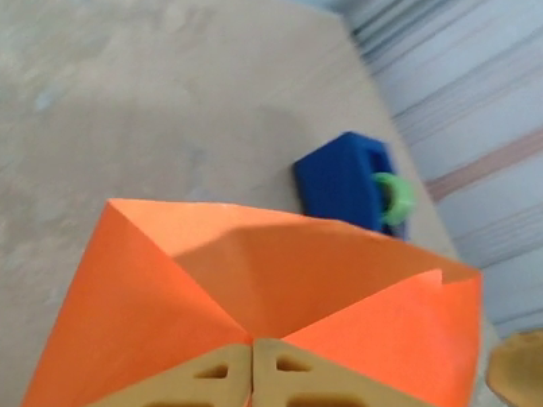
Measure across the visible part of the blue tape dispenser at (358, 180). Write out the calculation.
Actual span ≈ 10.1 cm
Edges: (294, 164), (413, 194)
Apparent span = √((413 - 294)² + (194 - 164)²) = 123 px
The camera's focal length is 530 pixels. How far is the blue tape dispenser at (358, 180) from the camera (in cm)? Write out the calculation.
Distance from the camera = focal length · actual span / apparent span = 530 · 10.1 / 123 = 43.5 cm
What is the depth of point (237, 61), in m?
0.484
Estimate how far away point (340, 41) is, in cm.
68.1
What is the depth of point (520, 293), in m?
0.676
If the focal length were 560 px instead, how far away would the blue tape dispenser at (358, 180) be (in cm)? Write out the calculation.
Distance from the camera = focal length · actual span / apparent span = 560 · 10.1 / 123 = 46.0 cm
